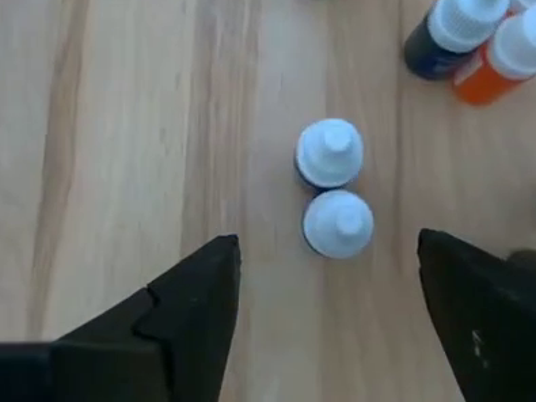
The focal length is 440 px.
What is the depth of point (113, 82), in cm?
14.8
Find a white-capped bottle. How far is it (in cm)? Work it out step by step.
Location: (455, 27)
Edge pixels: (437, 1), (481, 43)
Span in pixels = √((481 − 437)² + (43 − 1)²) = 61 px
Actual span ≈ 1.7 cm
Depth = focal length × actual span ÷ span in pixels = 440 × 1.7 ÷ 61 = 12.3 cm
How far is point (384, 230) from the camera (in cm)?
14.5
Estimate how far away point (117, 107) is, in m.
0.147
